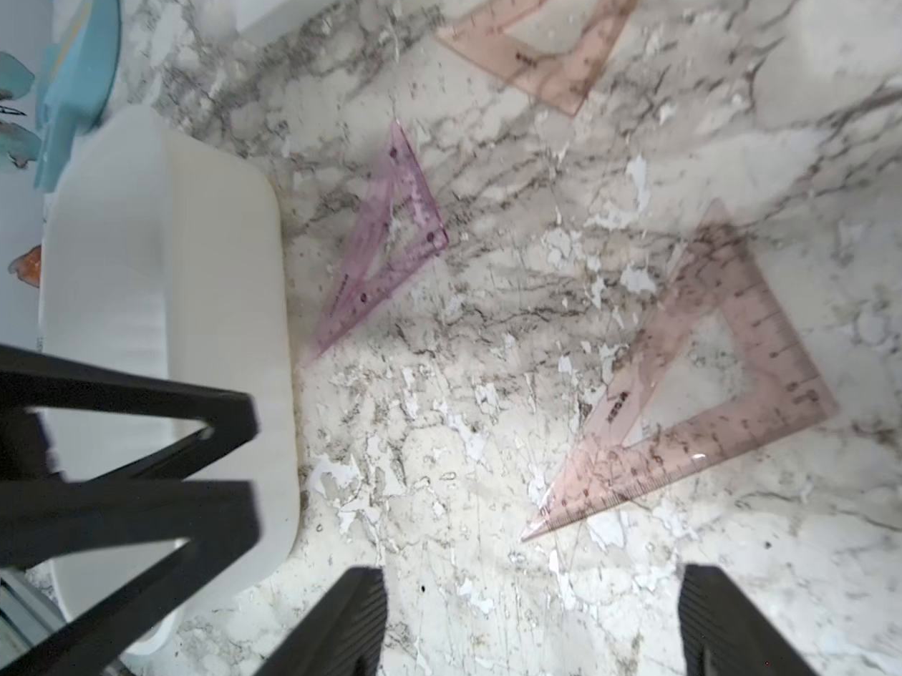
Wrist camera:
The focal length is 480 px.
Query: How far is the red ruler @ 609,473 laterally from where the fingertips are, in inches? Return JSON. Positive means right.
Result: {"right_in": 1.2}
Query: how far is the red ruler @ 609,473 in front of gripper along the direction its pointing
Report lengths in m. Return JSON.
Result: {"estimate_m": 0.069}
